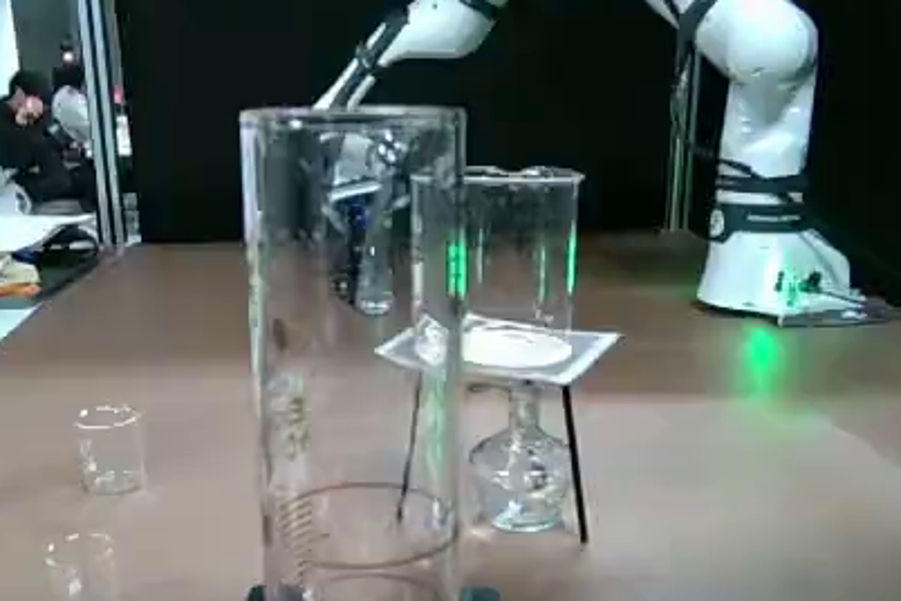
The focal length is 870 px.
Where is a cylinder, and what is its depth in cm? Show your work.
Position in the image: (357, 247)
Opposite edges: (261, 491), (456, 491)
Span in the image = 456 - 261 = 195 px
Physical span ≈ 2.9 cm
Distance from the camera = focal length * physical span / span in the image = 870 * 2.9 / 195 = 12.9 cm
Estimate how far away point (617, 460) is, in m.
0.73
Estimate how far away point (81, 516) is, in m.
0.64
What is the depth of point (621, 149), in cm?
176.8
